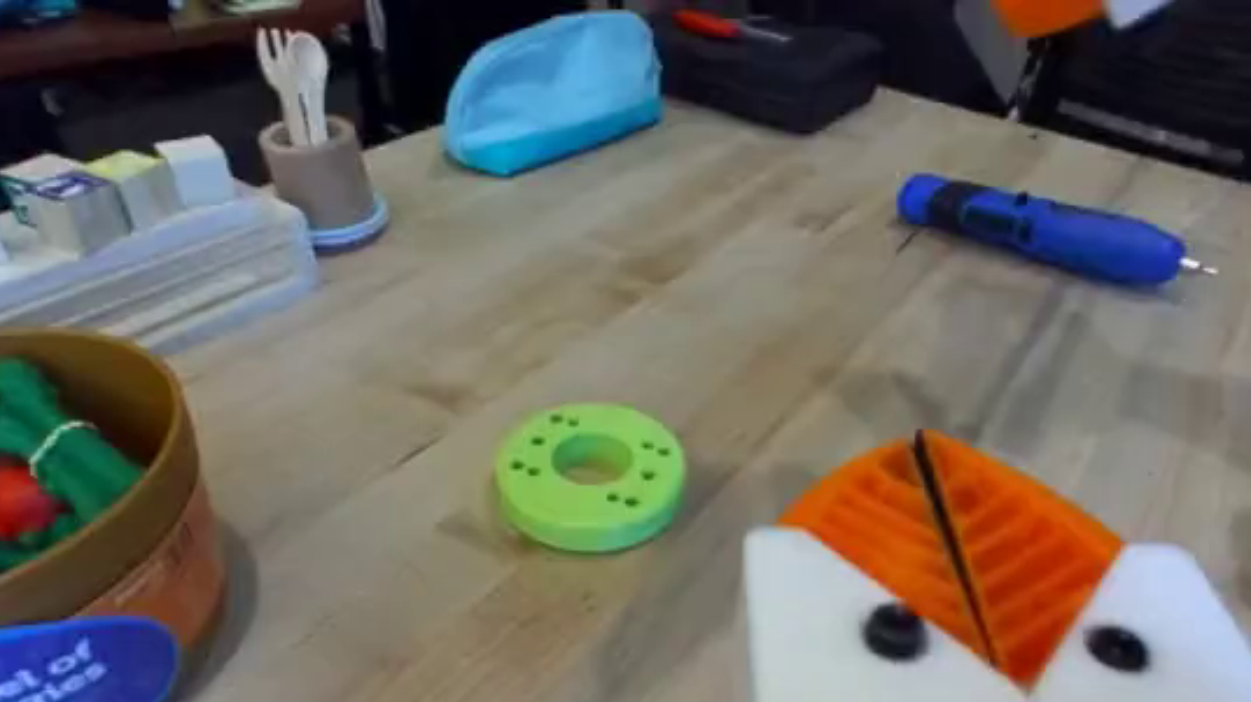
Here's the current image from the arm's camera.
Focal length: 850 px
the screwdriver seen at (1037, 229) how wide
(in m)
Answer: About 0.044 m
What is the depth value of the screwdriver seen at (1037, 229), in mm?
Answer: About 615 mm
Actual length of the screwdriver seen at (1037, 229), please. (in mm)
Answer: About 245 mm
